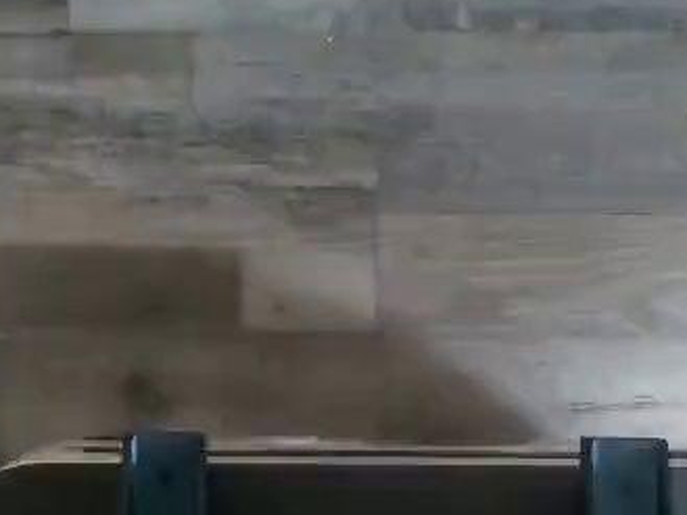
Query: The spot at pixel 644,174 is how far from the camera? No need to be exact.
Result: 0.99 meters.
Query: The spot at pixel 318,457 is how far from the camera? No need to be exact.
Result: 0.67 meters.
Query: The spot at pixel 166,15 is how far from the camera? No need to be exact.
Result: 1.00 meters.
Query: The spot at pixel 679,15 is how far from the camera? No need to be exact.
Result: 1.00 meters.
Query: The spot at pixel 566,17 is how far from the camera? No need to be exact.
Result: 1.00 meters.
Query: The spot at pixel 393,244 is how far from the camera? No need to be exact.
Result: 0.99 meters.
